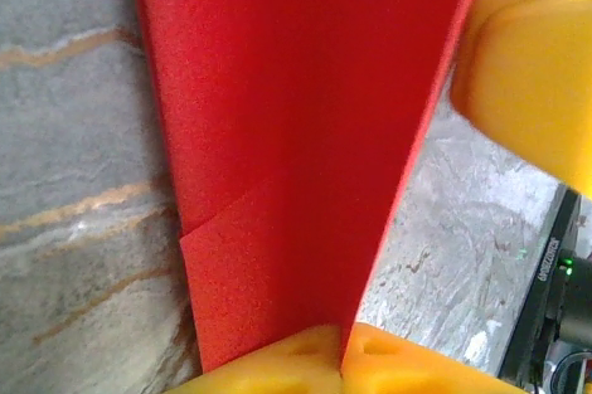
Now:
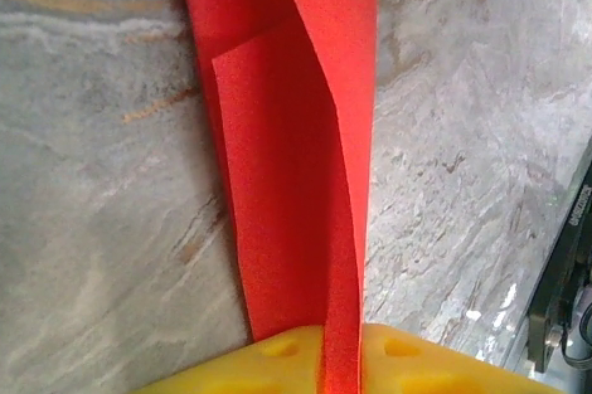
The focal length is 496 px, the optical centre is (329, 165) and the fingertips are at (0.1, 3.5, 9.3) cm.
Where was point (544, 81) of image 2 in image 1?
[510, 154]
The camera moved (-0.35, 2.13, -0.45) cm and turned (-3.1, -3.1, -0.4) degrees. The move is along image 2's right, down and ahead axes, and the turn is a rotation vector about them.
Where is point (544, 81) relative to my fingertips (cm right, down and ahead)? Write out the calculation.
Same point in image 1: (510, 154)
Lens distortion: small
With the camera's turn undone = (510, 154) rotated by (3.1, 3.1, 0.4) degrees = (542, 128)
Shift in y = 128 - 81 = 47 px
Pixels from centre = 128 - 165 = -37 px
Depth = (focal length · move down - pixels from centre · move ahead) / shift = (496 · 2.13 - (-37) · (-0.45)) / 47 = (1056.48 - 16.65) / 47 = 1039.83 / 47 = 22.1 cm
Right of the camera = (x - centre x) · depth / focal length = (544 - 329) · 22.1 / 496 = 9.6 cm
Down from the camera = (y - centre y) · depth / focal length = (81 - 165) · 22.1 / 496 = -3.7 cm
Offset = (right, down, depth) - fingertips = (9.6, -3.7, 22.1) - (0.1, 3.5, 9.3) = (9.5, -7.2, 12.8) cm
Between the fingers? no
